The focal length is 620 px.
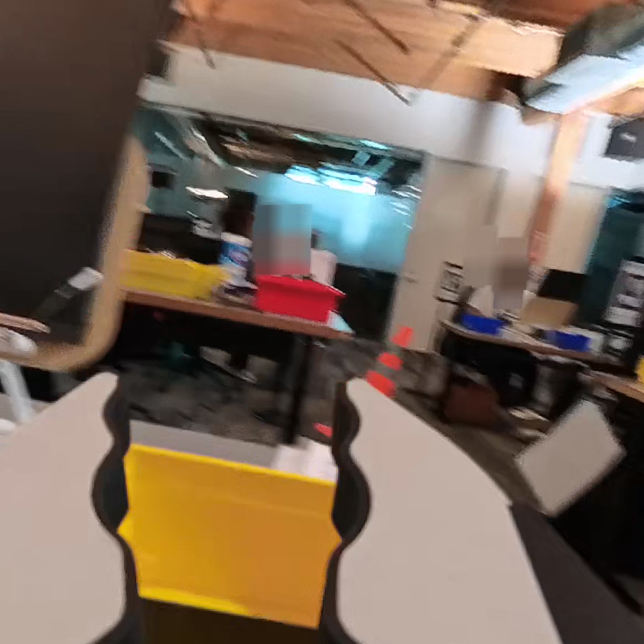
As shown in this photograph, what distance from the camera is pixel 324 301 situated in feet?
6.528

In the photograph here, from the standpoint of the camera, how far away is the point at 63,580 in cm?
7.0

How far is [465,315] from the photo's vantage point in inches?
193.70

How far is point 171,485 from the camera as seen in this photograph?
0.410 meters

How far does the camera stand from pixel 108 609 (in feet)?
0.220
